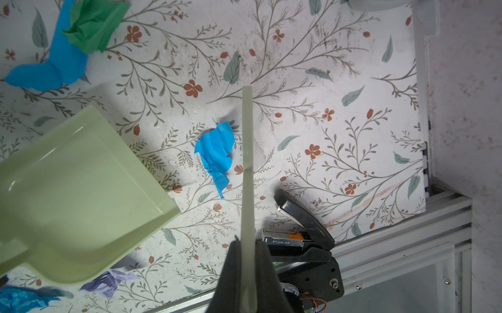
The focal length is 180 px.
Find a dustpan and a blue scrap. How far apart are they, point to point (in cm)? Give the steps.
Dustpan: pixel (76, 190), depth ≈ 18.0 cm
Blue scrap: pixel (217, 151), depth ≈ 21.0 cm
Gap in the image plane ≈ 14.5 cm
Depth gap = 21.0 - 18.0 = 3.0 cm
Straight-line distance = √(gap in the image plane² + depth gap²) = √(14.5² + 3.0²) = 14.8 cm
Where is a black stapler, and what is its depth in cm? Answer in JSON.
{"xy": [312, 223], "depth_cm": 21.7}
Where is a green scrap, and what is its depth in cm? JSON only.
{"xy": [92, 24], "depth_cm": 17.0}
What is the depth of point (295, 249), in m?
0.229
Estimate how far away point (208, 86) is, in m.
0.199
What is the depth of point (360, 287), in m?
0.277
